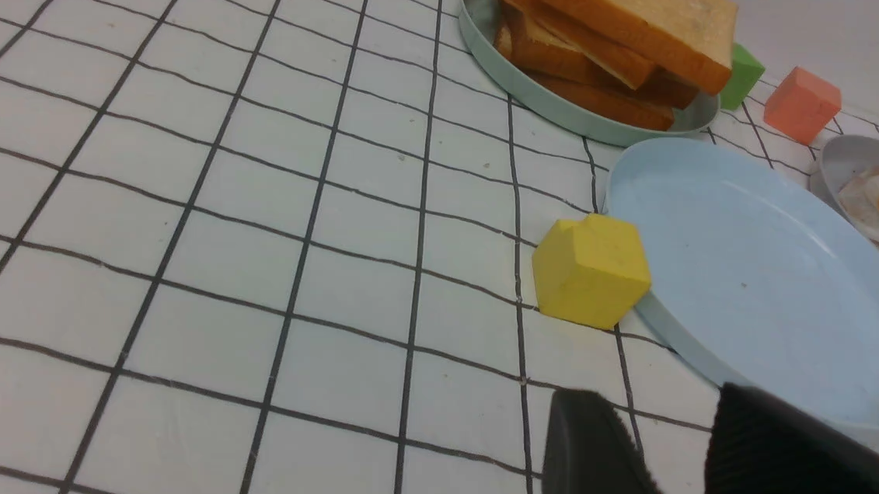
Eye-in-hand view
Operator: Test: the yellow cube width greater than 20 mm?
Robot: Yes.
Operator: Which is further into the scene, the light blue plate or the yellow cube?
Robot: light blue plate
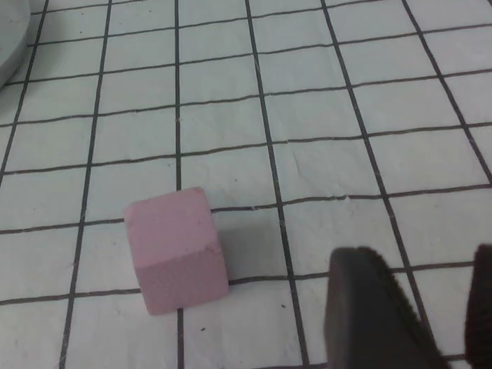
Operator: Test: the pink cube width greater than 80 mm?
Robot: No.
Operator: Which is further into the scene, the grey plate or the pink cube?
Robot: grey plate
